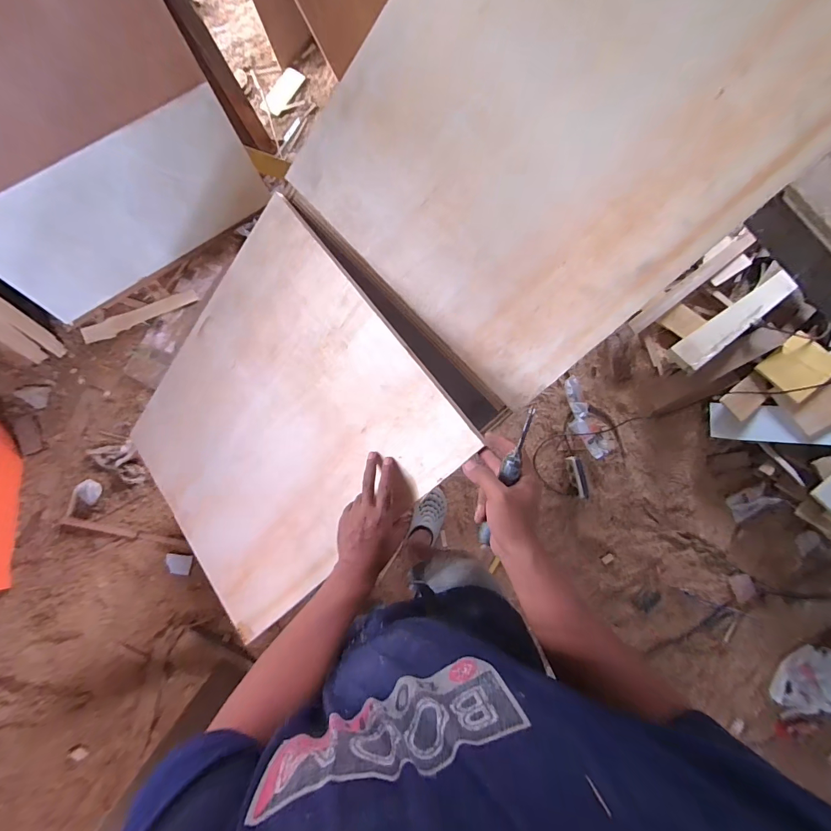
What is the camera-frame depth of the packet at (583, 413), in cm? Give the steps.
Opposite edges: (564, 381), (610, 452)
Actual size across the view ≈ 34.9 cm
Size in the image = sqrt((610 - 564)^2 + (452 - 381)^2) = 85 px
Focal length ≈ 380 px
Distance = focal length * actual size / size in the image = 380 * 34.9 / 85 = 156.0 cm
